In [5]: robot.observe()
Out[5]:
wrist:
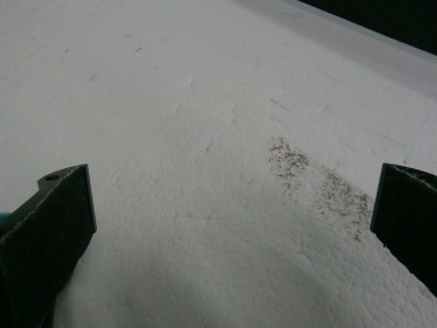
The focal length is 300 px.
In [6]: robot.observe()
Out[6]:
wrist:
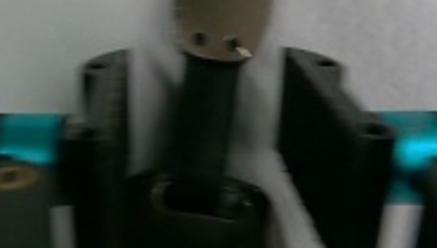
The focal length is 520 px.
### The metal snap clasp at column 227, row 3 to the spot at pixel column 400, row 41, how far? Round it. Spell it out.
four centimetres

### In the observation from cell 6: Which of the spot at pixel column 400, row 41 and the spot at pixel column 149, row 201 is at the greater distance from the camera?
the spot at pixel column 400, row 41

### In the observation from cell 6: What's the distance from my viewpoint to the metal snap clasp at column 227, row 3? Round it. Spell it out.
ten centimetres

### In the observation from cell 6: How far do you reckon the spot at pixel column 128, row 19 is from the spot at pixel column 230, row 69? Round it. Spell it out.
three centimetres

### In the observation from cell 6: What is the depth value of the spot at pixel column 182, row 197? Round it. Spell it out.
eight centimetres

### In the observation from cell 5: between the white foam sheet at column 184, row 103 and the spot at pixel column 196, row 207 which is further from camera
the white foam sheet at column 184, row 103

